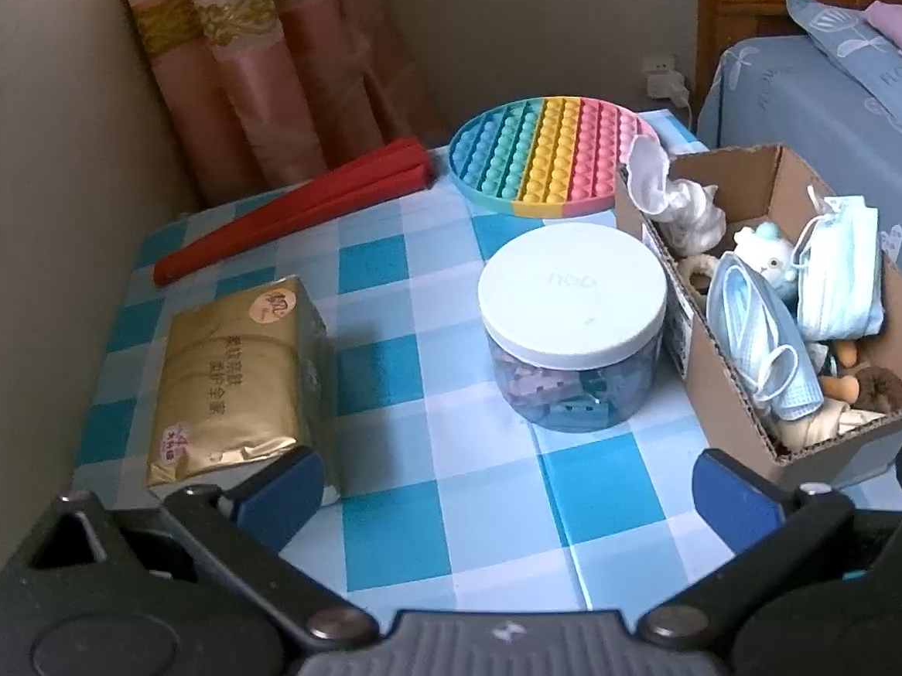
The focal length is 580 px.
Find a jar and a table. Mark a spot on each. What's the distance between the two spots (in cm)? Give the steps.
Jar: pixel (572, 331), depth ≈ 25.7 cm
Table: pixel (592, 493), depth ≈ 27.0 cm
Gap across the image ≈ 8.1 cm
Depth gap = 27.0 - 25.7 = 1.3 cm
Total distance = sqrt(gap across the image^2 + depth gap^2) = sqrt(8.1^2 + 1.3^2) = 8.2 cm
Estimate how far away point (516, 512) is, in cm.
26.8
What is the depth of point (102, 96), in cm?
42.7
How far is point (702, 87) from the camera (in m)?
1.106
